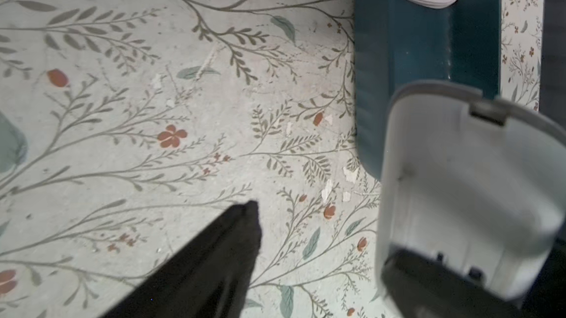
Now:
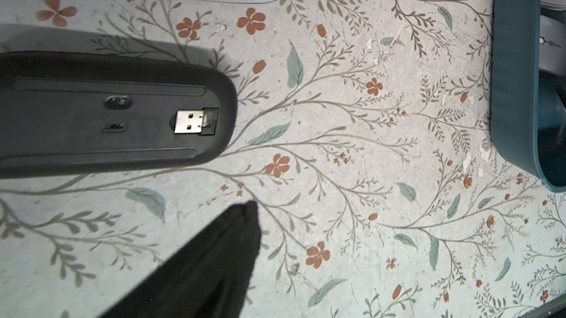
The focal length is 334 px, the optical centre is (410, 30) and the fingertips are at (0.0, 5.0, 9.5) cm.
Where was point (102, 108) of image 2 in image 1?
out of view
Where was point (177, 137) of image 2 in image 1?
out of view
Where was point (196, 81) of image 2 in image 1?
out of view
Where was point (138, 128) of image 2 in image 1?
out of view
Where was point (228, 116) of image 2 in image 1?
out of view
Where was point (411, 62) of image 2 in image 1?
[233, 93]
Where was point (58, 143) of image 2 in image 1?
out of view
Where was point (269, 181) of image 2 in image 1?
out of view
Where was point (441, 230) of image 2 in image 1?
[296, 275]
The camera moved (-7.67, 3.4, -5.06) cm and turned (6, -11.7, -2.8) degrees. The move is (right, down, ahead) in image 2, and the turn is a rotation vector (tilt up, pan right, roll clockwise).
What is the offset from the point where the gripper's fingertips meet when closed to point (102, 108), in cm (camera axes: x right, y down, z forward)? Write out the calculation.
Match in image 1: out of view, so can't triangulate
Depth by eye ≈ 16.4 cm
Right of the camera ≈ -15.2 cm
Down from the camera ≈ 3.6 cm
Offset = (right, down, depth) - fingertips = (-15.2, 3.6, 16.4) - (0.0, 5.0, 9.5) = (-15.2, -1.4, 6.9) cm
If I closed now, would that point be between the fingertips? no
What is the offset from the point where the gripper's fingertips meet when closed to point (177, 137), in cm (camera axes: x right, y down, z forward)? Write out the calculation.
Match in image 1: out of view, so can't triangulate
Depth by eye ≈ 18.3 cm
Right of the camera ≈ -12.8 cm
Down from the camera ≈ 5.5 cm
Offset = (right, down, depth) - fingertips = (-12.8, 5.5, 18.3) - (0.0, 5.0, 9.5) = (-12.8, 0.5, 8.8) cm
If I closed now, would that point be between the fingertips? no
